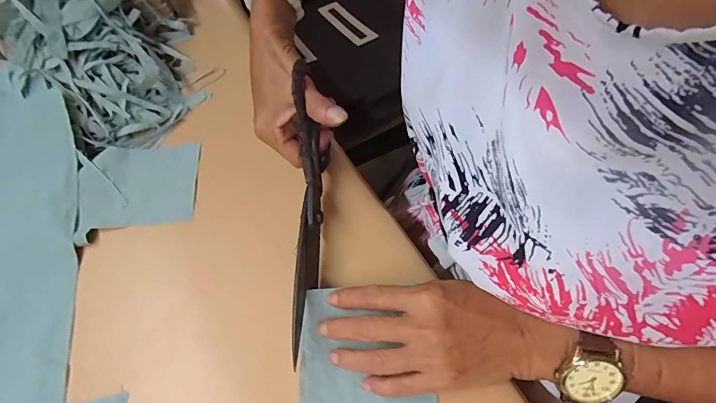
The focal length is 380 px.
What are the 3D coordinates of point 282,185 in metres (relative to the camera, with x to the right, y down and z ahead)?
(-0.088, -0.019, 0.436)

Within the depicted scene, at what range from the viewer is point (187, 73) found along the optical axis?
1.439 ft

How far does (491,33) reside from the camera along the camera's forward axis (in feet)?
0.614

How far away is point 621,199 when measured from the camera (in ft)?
0.529

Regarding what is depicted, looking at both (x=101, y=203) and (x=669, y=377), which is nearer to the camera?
(x=669, y=377)

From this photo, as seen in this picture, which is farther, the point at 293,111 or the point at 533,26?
the point at 293,111

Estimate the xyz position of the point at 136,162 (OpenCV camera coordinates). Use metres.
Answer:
(-0.221, -0.039, 0.376)

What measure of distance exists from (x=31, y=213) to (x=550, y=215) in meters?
0.428

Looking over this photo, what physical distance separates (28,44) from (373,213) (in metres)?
0.380

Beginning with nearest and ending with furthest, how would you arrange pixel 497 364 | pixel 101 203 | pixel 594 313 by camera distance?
pixel 594 313
pixel 497 364
pixel 101 203

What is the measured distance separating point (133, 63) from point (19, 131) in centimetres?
12.7

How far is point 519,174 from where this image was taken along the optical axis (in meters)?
0.180

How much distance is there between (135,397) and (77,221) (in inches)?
6.64

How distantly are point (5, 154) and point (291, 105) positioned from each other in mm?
305

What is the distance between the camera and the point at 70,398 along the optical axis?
0.882 feet

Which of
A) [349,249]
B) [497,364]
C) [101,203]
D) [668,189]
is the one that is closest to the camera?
[668,189]

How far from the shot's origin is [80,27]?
0.396m

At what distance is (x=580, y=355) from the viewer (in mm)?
224

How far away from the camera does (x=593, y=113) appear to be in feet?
0.492

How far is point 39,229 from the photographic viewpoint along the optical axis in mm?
342

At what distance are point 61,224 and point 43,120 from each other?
11.3cm

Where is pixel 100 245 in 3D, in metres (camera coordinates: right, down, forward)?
(-0.227, 0.039, 0.332)

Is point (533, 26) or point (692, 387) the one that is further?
point (692, 387)
